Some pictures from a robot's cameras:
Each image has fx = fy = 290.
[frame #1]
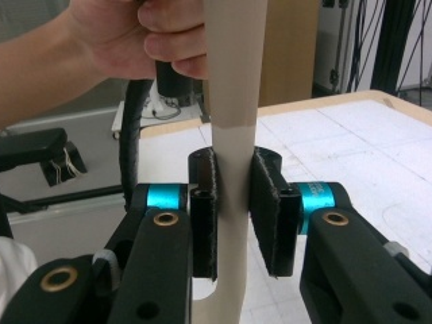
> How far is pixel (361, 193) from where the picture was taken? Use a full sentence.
Looking through the camera, pixel (361, 193) is about 37.6 centimetres away.
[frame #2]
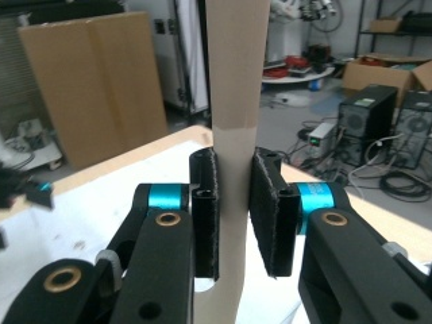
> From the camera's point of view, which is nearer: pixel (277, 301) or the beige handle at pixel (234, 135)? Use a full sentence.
In the depth comparison of pixel (277, 301) and the beige handle at pixel (234, 135), the closer one is the beige handle at pixel (234, 135).
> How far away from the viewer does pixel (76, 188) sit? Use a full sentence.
Seen from the camera, pixel (76, 188) lies at a depth of 60.7 centimetres.
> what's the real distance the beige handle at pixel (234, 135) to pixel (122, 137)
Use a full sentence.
Pixel (122, 137) lies at a distance from the beige handle at pixel (234, 135) of about 213.4 centimetres.
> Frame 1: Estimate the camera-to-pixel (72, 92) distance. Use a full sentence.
The range from the camera to pixel (72, 92) is 23.9 centimetres.
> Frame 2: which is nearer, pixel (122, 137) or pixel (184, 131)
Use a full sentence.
Between pixel (184, 131) and pixel (122, 137), the nearer to the camera turns out to be pixel (184, 131).
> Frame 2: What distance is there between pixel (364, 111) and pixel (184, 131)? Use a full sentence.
As the crow flies, pixel (364, 111) to pixel (184, 131) is 115.8 centimetres.
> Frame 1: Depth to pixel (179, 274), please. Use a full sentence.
Measured from the camera, pixel (179, 274) is 5.1 centimetres away.
